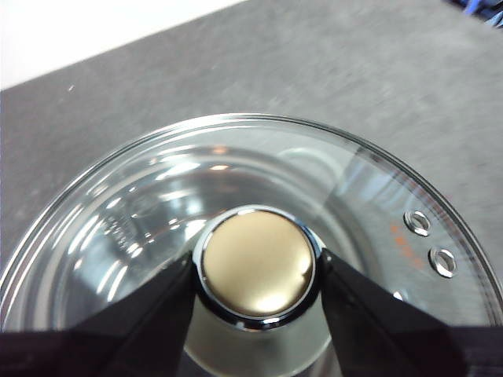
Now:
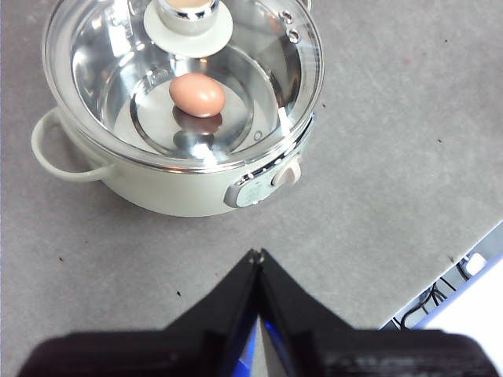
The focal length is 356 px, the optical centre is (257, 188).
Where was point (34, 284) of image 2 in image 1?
out of view
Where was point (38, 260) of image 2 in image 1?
out of view
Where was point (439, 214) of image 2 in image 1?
out of view
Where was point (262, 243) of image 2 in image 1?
out of view
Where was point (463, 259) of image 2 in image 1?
out of view
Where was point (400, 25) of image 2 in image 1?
[428, 158]
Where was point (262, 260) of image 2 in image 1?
on the gripper
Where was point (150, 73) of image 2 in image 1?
hidden
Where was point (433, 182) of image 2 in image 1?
out of view
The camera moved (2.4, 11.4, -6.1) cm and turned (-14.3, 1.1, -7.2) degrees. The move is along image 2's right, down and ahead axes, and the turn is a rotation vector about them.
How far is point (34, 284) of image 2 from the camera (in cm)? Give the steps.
Same point in image 1: out of view, so can't triangulate
Depth by eye ≈ 35.8 cm
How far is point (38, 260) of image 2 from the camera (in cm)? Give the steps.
Same point in image 1: out of view, so can't triangulate
Depth by eye ≈ 36.7 cm
